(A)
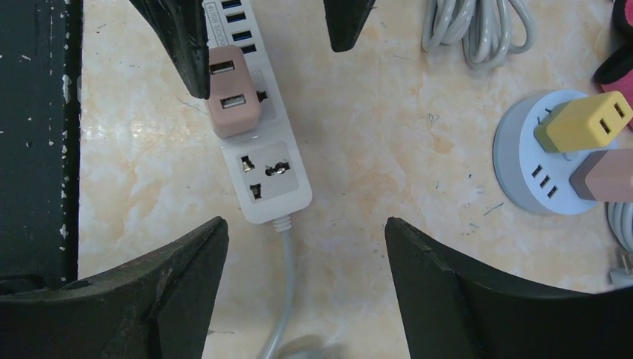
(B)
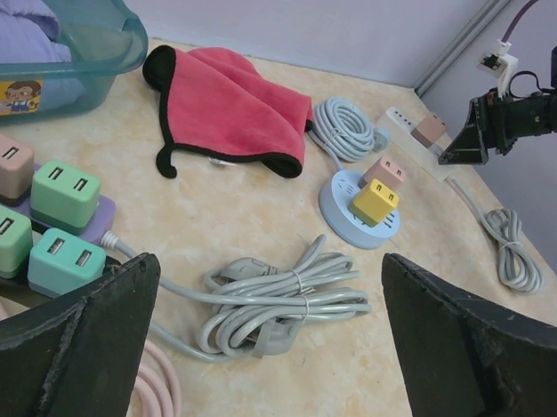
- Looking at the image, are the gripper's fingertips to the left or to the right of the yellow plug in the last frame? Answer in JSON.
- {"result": "left"}
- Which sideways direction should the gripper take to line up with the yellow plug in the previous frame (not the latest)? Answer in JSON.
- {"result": "right"}
